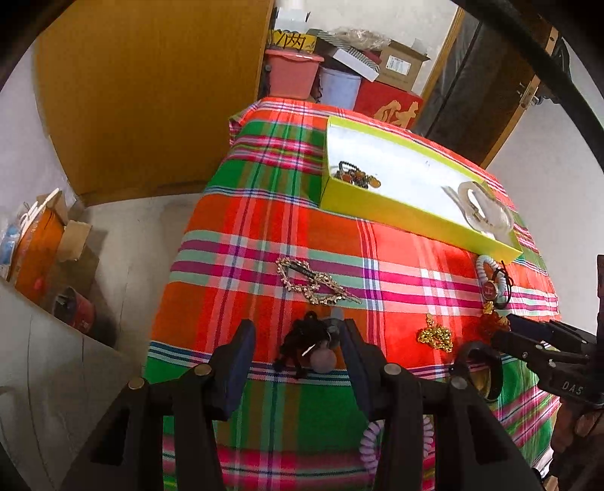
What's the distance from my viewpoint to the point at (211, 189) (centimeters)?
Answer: 18.8 cm
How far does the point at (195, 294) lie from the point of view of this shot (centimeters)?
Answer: 13.8 cm
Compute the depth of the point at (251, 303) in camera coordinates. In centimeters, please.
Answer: 14.2 cm
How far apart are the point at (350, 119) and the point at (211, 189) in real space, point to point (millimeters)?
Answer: 283 mm
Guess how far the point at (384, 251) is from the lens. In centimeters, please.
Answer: 18.6 cm
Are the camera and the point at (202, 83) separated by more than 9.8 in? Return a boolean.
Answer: true
